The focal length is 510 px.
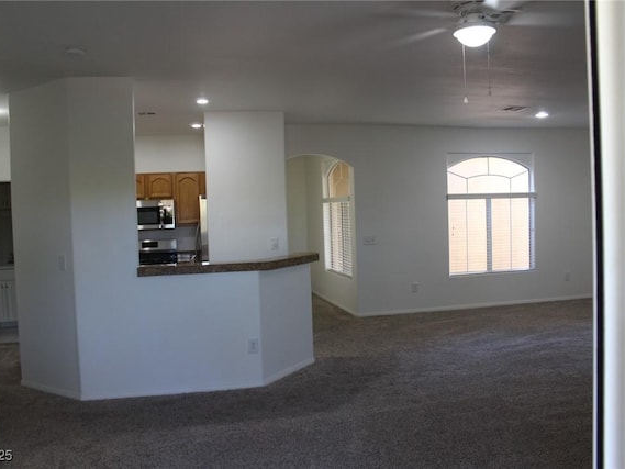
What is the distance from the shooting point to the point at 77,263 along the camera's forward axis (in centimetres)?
389

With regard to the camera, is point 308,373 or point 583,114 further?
point 583,114

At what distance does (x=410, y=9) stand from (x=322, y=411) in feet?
8.65

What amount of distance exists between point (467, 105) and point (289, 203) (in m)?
4.13

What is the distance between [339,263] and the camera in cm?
769

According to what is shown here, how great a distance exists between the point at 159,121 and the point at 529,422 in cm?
466

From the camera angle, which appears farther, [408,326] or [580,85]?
[408,326]

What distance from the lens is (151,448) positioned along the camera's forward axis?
3.04m

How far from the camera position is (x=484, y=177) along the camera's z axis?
7405mm

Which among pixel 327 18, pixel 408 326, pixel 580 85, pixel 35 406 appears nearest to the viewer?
pixel 327 18

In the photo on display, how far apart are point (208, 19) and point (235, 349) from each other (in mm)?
2518

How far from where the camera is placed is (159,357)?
402 cm

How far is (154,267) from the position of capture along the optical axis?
4.00 meters

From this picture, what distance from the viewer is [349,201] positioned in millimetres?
6867

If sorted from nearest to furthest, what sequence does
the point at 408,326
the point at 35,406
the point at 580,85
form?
the point at 35,406, the point at 580,85, the point at 408,326

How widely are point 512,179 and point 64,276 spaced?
6.19 metres

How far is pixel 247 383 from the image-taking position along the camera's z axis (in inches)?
163

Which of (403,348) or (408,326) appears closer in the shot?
(403,348)

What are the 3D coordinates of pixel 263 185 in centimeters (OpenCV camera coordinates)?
(-54, -54, 552)

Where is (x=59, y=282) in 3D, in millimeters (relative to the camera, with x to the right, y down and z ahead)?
(-2016, 386, 4002)

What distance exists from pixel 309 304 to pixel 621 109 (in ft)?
12.4

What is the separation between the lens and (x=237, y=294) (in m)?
4.11

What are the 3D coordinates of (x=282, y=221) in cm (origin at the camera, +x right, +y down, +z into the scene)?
(-33, -15, 558)
